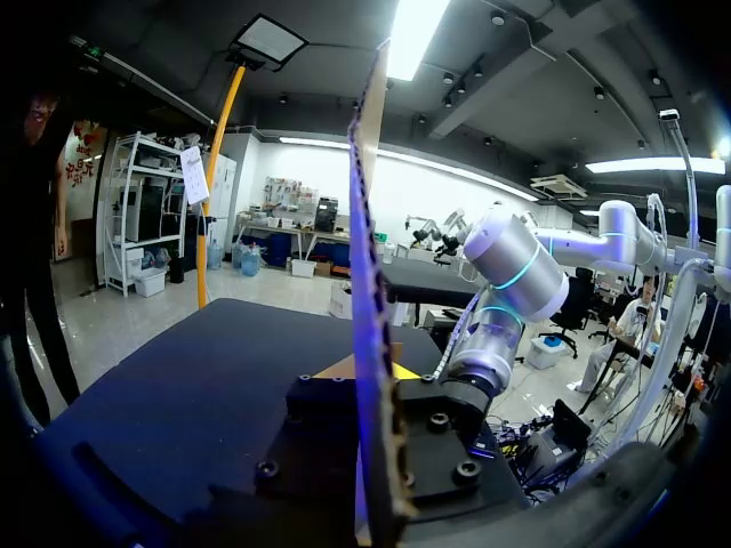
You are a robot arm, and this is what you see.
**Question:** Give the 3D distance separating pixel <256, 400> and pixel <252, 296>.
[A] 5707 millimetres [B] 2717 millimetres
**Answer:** B

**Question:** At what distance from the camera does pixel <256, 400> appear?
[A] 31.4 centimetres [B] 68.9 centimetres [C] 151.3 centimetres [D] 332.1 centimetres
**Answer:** A

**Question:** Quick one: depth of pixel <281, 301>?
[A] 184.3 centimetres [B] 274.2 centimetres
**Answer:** B

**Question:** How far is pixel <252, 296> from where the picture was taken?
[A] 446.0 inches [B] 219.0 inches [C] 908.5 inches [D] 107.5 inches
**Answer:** D

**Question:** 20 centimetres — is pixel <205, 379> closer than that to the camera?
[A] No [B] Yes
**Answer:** A

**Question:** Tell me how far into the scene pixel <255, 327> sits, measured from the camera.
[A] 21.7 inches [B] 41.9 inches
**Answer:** A

